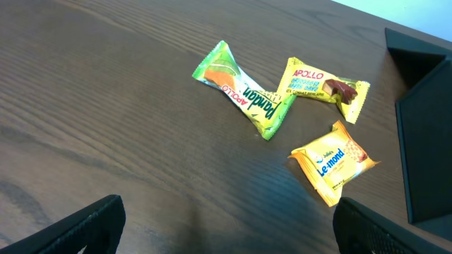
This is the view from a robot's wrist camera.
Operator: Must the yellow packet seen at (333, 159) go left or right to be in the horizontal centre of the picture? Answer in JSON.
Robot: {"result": "left"}
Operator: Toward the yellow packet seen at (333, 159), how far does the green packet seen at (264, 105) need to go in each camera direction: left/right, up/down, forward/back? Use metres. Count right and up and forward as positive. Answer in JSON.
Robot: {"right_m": 0.063, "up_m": -0.054, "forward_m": -0.022}
